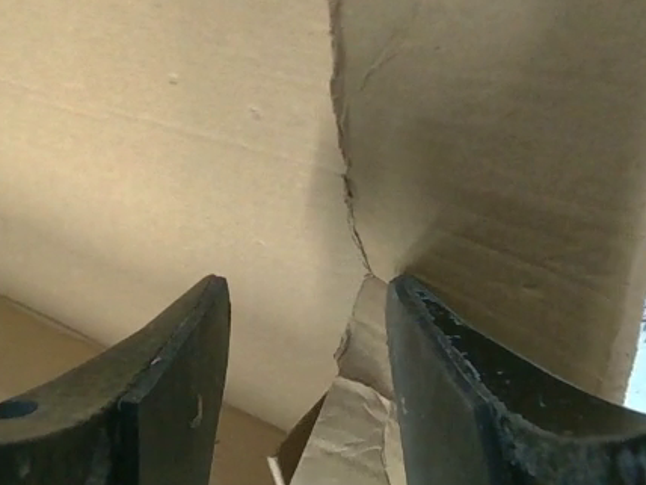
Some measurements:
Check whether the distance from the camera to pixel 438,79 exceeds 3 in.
yep
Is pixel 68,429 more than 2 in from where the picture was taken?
yep
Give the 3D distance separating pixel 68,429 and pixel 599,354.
approx 4.2 in
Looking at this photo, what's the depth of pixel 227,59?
7.5 in, roughly.
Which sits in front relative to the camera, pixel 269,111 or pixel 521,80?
Pixel 521,80, by the look of it.
